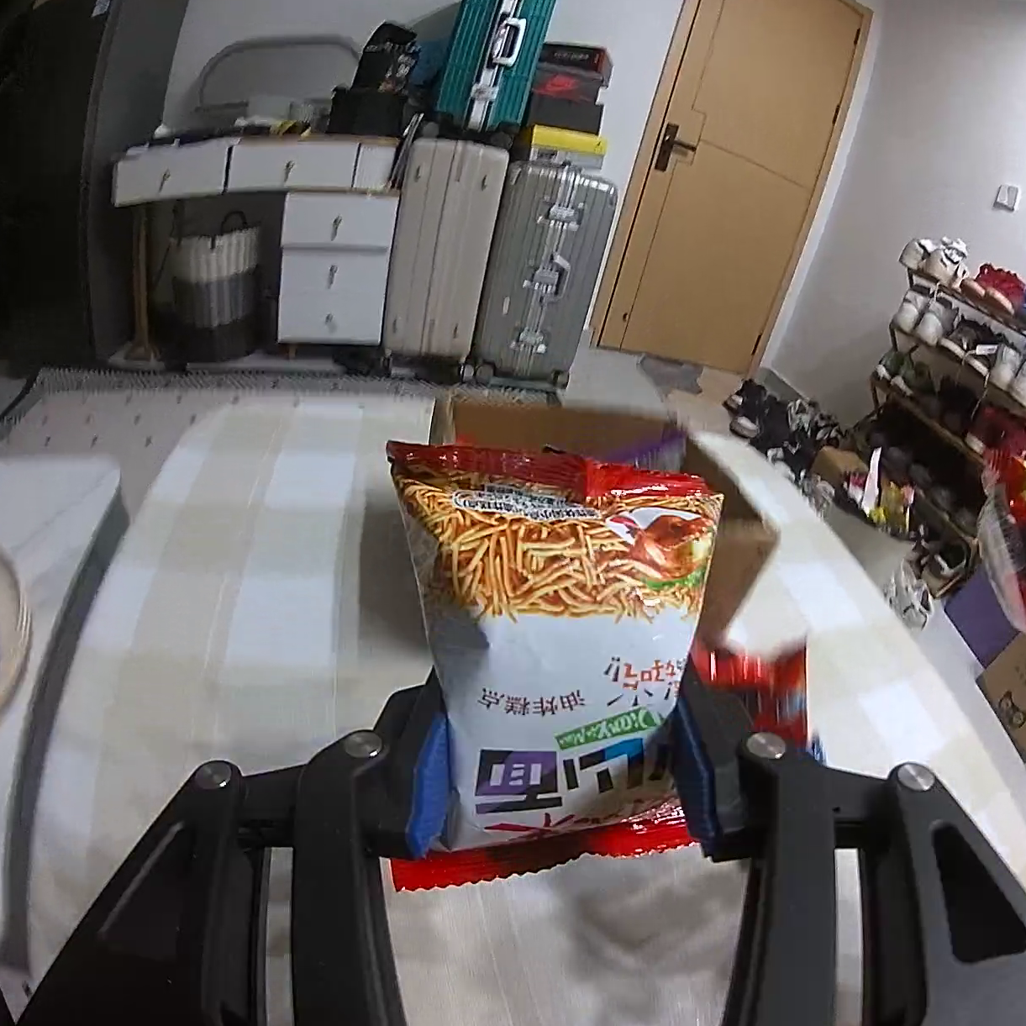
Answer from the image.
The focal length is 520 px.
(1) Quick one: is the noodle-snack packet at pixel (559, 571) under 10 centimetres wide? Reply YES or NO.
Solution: YES
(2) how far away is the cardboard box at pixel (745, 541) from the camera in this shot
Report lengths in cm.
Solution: around 36.4 centimetres
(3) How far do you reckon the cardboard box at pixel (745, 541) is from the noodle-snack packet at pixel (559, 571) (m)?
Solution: around 0.301 metres
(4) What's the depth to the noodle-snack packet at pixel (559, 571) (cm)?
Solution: around 9.3 centimetres
